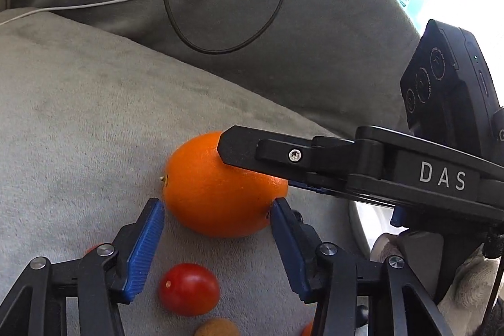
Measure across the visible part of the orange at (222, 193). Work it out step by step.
Physical span: about 6.3 cm
Edge pixels: (171, 155), (266, 225)
Apparent span = sqrt((266 - 171)^2 + (225 - 155)^2) = 118 px
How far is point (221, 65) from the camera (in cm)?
25.8
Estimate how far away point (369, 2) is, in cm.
18.4
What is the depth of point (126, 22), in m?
0.209
